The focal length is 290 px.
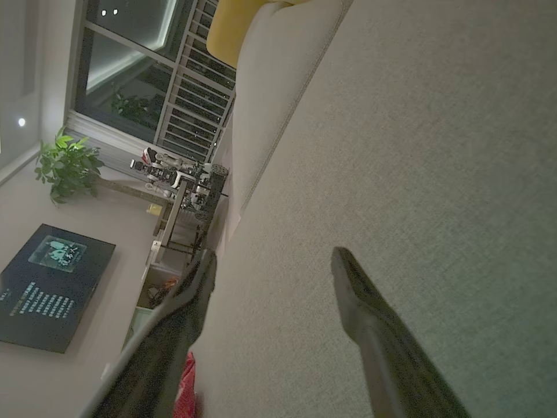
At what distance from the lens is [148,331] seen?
6.9 cm

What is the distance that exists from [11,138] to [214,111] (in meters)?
2.442

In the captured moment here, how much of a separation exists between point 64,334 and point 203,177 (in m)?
2.011

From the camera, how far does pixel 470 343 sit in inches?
5.00

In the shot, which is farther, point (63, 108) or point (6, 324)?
point (63, 108)

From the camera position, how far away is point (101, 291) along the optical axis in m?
2.625

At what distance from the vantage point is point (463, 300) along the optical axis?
0.441ft

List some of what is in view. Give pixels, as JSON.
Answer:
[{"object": "garment", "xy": [187, 382]}]

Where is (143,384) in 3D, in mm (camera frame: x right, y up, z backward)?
(-29, -38, -57)

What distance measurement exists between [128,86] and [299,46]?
4071mm

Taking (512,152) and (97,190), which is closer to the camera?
(512,152)

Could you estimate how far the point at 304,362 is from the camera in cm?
21.5

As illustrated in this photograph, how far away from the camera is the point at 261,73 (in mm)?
969

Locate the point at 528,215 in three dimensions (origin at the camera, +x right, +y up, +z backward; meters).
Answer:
(0.105, -0.003, -0.121)

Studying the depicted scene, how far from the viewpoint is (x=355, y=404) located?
0.551ft

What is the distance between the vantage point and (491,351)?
120mm

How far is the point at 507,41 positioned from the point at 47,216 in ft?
12.699

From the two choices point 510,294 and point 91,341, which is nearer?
point 510,294
